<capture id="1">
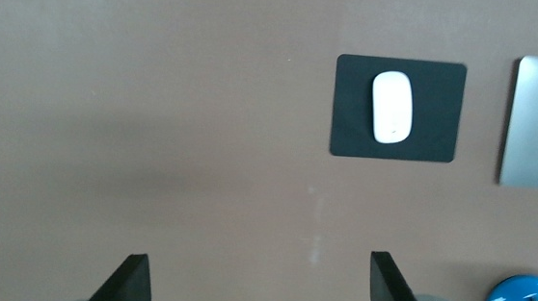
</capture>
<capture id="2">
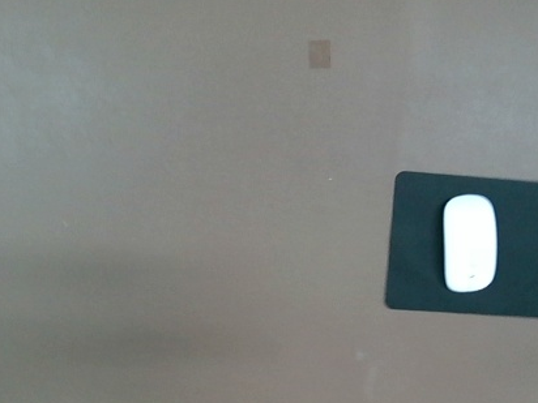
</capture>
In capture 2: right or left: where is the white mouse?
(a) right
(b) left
a
